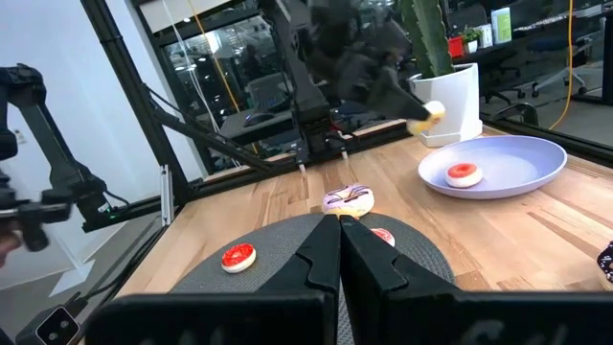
how much distance between gripper fingers and the donut seen at (350, 200)
Report lengths in cm. Roughly is fine.
about 36 centimetres
